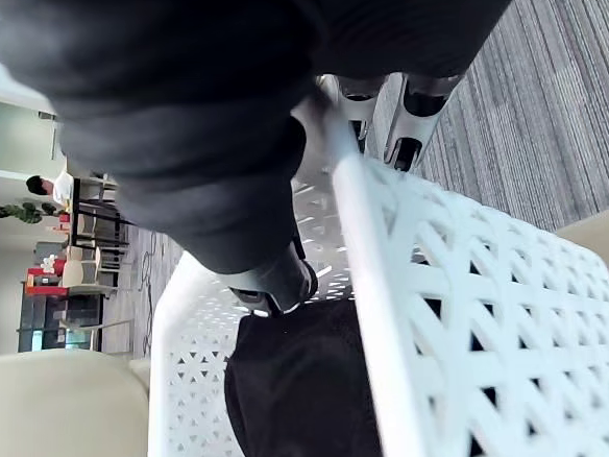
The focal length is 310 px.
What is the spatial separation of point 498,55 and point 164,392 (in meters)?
0.805

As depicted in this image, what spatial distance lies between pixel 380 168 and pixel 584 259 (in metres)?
0.141

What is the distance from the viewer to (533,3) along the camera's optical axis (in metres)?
0.603

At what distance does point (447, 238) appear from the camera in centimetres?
9.0

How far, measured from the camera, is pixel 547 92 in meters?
0.570

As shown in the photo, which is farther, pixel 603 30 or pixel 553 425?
pixel 603 30

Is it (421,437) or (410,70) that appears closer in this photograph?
(421,437)

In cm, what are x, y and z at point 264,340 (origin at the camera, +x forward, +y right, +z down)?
(14.9, -1.9, 5.4)

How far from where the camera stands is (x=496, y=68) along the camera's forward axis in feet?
2.135

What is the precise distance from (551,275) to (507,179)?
1.936ft

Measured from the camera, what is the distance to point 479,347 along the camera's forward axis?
7.4cm

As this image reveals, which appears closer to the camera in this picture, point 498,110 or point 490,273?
point 490,273

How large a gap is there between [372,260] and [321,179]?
0.143 feet

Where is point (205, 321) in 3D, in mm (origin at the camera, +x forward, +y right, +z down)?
(215, -68, 65)

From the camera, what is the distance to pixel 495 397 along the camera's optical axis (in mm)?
65

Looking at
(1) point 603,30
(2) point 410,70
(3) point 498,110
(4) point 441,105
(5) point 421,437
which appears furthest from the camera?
(3) point 498,110

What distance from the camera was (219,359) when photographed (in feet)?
0.773

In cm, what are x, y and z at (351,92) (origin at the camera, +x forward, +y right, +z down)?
(10.0, 1.5, -4.2)

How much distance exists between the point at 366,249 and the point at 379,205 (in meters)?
0.015

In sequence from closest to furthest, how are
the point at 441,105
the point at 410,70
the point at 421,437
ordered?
the point at 421,437 → the point at 410,70 → the point at 441,105

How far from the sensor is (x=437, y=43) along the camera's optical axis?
0.228 feet

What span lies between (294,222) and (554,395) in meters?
0.081

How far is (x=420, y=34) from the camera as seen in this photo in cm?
6.5
